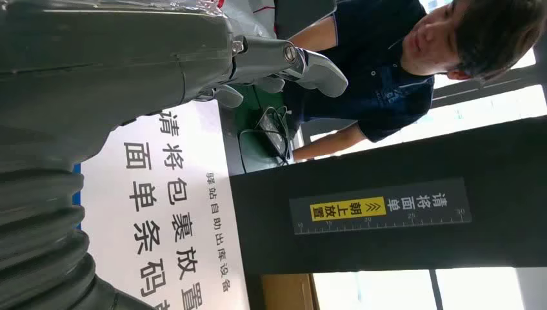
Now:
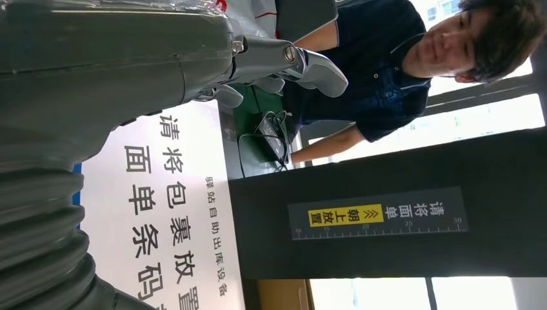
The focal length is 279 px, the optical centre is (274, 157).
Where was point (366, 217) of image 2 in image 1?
[368, 210]
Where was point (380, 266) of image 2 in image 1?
[383, 259]
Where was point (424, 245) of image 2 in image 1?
[427, 237]
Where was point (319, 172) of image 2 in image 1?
[321, 165]
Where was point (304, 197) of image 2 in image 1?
[305, 191]
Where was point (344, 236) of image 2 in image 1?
[346, 229]
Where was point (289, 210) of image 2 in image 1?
[291, 204]
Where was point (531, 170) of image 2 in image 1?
[535, 159]
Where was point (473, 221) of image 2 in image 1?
[476, 212]
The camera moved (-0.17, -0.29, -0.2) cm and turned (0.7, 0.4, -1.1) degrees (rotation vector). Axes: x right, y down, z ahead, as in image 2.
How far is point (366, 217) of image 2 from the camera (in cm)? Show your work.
Match in image 1: (368, 210)
Lens distortion: small
Corrected for the turn = (368, 210) rotated by (-0.7, -0.4, 1.1) degrees = (365, 215)
Disparity in y = 215 - 217 = -2 px, too small to triangulate
Estimated depth ≈ 34.8 cm
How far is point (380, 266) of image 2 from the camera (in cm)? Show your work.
Match in image 1: (383, 259)
Lens distortion: small
Corrected for the turn = (383, 259) rotated by (-0.7, -0.4, 1.1) degrees = (379, 265)
Disparity in x = 379 - 380 = -1 px, too small to triangulate
Estimated depth ≈ 34.1 cm
